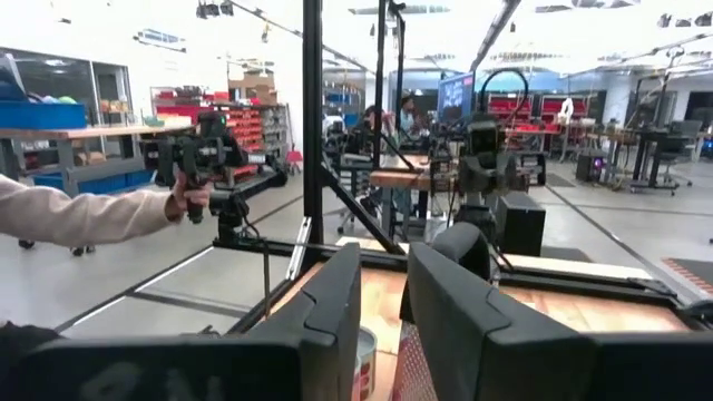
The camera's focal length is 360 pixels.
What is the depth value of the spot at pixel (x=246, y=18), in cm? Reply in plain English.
Around 505 cm.

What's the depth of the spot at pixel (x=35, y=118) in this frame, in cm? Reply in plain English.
Approximately 274 cm.

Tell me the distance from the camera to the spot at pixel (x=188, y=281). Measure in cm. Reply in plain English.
Somewhere near 236 cm.

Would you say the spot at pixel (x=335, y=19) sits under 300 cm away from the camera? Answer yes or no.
no

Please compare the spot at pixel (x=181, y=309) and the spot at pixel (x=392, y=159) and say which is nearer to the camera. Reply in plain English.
The spot at pixel (x=181, y=309), I think.

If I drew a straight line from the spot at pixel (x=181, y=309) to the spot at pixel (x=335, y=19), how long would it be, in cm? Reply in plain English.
Approximately 419 cm.

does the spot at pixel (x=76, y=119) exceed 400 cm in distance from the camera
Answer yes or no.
no

